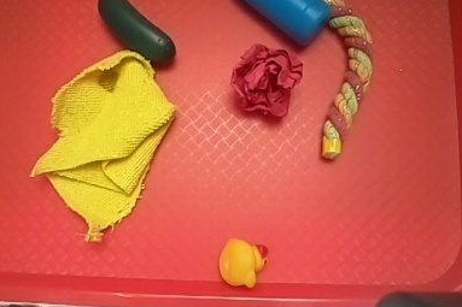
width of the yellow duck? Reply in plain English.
In reality, the yellow duck is 2.9 cm wide.

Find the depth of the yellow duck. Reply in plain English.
The camera is separated from the yellow duck by 26.5 cm.

